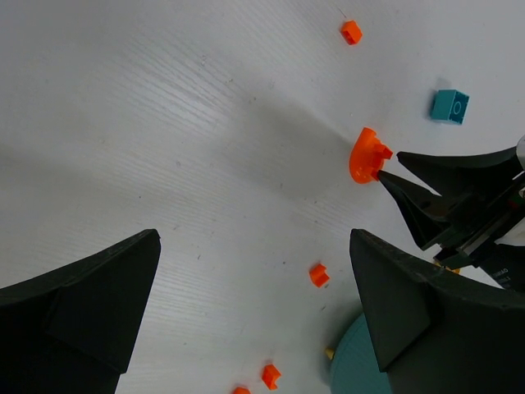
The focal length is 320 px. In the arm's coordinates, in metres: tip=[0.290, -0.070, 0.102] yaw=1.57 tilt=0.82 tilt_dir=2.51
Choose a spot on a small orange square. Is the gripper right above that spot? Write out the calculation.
Small orange square: pixel (350, 30)
Where the gripper would land: (185, 195)
Gap right in the picture: about 0.142 m
Gap up in the picture: about 0.120 m
Picture right, in the arm's axes = (cos(yaw), sin(yaw)) = (cos(1.57), sin(1.57)) = (0.001, 1.000)
Picture up, in the arm's axes = (-sin(yaw), cos(yaw)) = (-1.000, 0.001)
Move = gap right * picture right + gap up * picture up = 0.142 * (0.001, 1.000) + 0.120 * (-1.000, 0.001) = (-0.120, 0.142) m
Goal = tip + move = (0.290, -0.070) + (-0.120, 0.142) = (0.170, 0.072) m
Distance to move = sqrt((-0.120)^2 + 0.142^2) = 0.186 m
Lined up (within 0.02 m)? 0.186 >= 0.02, so no
